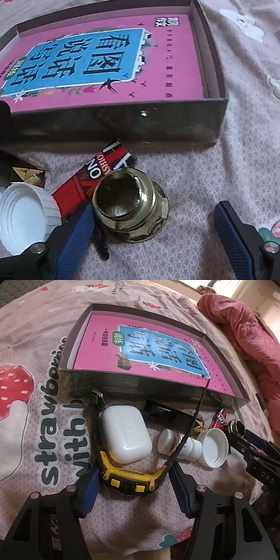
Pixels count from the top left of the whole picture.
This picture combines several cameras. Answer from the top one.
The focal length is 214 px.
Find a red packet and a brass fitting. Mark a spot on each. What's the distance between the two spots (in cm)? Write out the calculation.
Red packet: at (88, 180), depth ≈ 13.5 cm
Brass fitting: at (132, 208), depth ≈ 10.3 cm
Gap across the image ≈ 3.4 cm
Depth gap = 13.5 - 10.3 = 3.2 cm
Distance = √(gap across the image² + depth gap²) = √(3.4² + 3.2²) = 4.7 cm
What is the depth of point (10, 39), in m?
0.263
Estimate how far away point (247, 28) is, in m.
0.252
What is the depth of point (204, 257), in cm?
11.0
